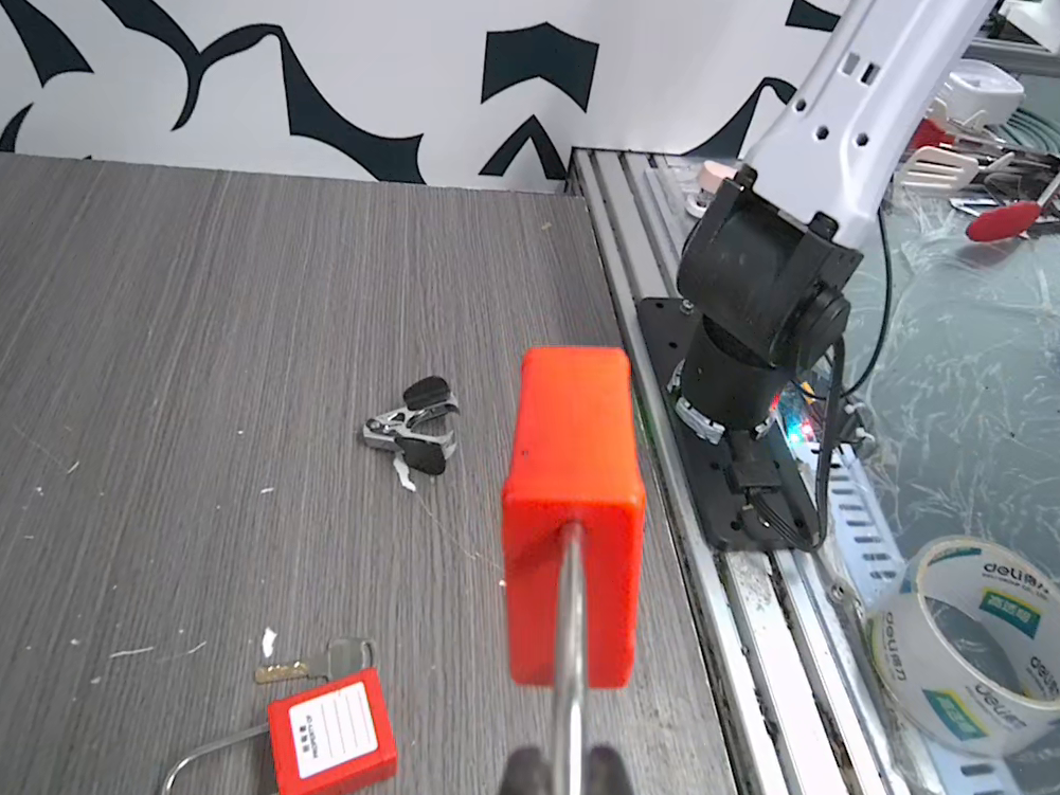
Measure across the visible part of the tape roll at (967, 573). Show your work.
Real size ≈ 9.9 cm
Edges: (901, 710), (1054, 588)
Size in the image = √((1054 − 901)² + (710 − 588)²) = 196 px
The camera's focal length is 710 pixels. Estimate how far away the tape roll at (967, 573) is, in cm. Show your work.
Depth = focal length × real size ÷ size in the image = 710 × 9.9 ÷ 196 = 35.9 cm
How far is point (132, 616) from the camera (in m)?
0.326
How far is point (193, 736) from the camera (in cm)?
29.7
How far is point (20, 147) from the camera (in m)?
0.601
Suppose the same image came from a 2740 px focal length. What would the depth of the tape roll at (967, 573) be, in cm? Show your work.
Depth = focal length × real size ÷ size in the image = 2740 × 9.9 ÷ 196 = 138.4 cm
